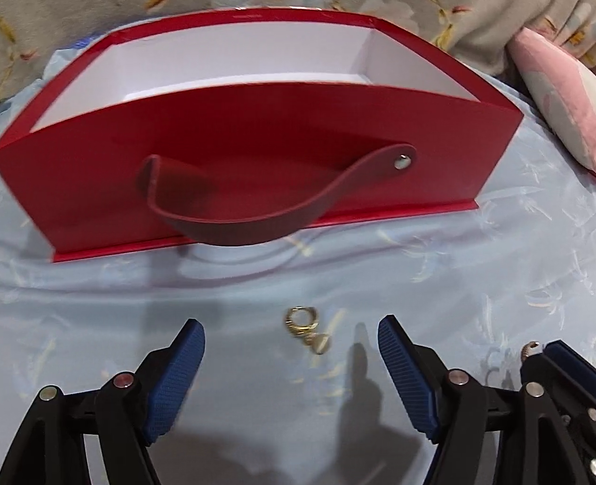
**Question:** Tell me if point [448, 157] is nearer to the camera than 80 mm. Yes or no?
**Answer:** No

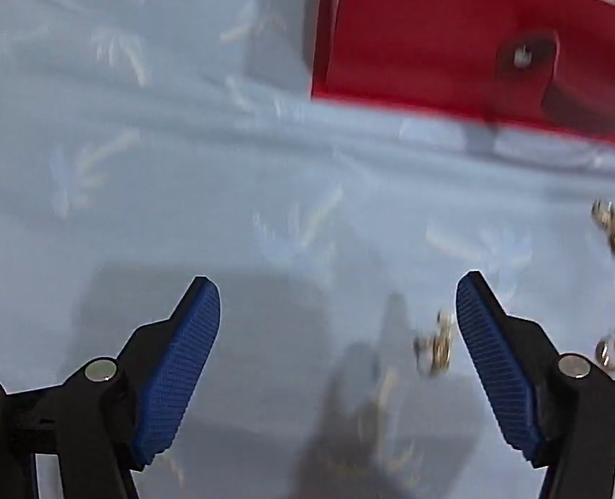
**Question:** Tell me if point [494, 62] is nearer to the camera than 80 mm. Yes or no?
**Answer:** No

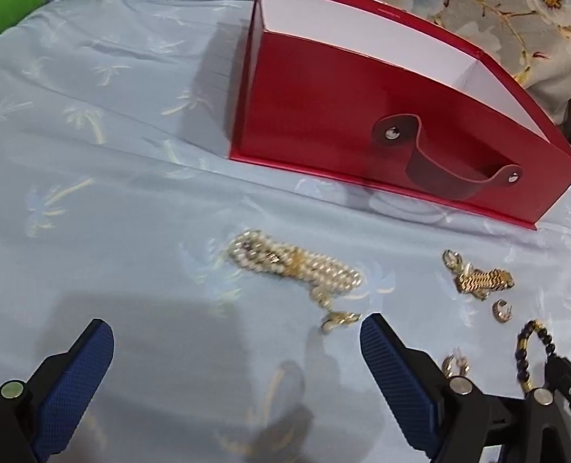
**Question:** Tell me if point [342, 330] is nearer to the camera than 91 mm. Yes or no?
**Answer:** No

